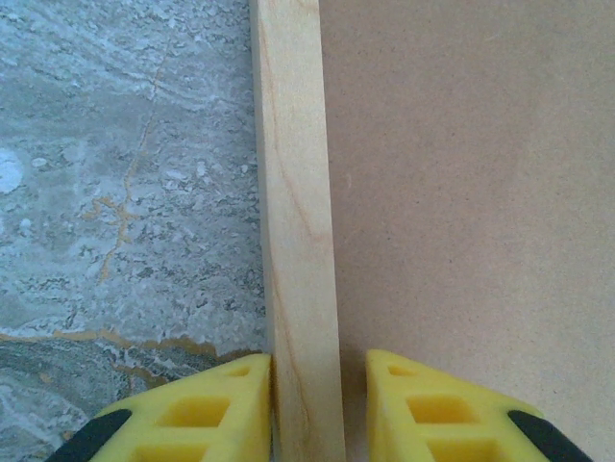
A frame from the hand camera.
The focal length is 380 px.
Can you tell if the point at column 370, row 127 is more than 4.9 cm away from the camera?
yes

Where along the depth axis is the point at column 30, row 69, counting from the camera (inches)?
3.4 in

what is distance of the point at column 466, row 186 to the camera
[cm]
11.2 cm

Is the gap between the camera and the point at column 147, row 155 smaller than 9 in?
yes

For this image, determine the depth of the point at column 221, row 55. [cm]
9.8 cm

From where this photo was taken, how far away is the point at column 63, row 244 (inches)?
3.4 in

